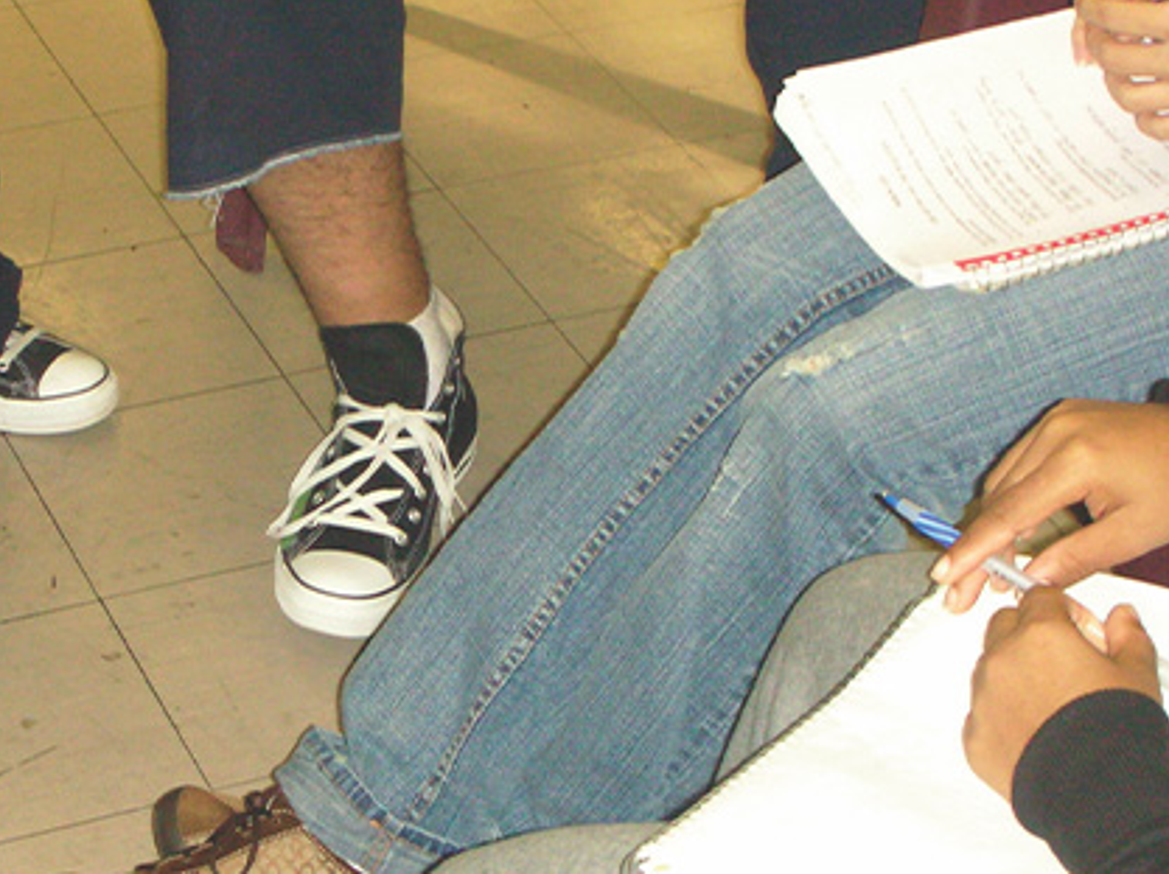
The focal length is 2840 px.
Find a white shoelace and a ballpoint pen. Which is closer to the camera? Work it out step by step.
White shoelace: pixel (365, 469), depth ≈ 157.3 cm
Ballpoint pen: pixel (1083, 614), depth ≈ 103.0 cm
Compare the depths: 103.0 < 157.3
Closer to the camera: ballpoint pen
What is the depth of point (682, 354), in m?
1.239
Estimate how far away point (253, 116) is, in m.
1.540
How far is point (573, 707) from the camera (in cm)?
124.4
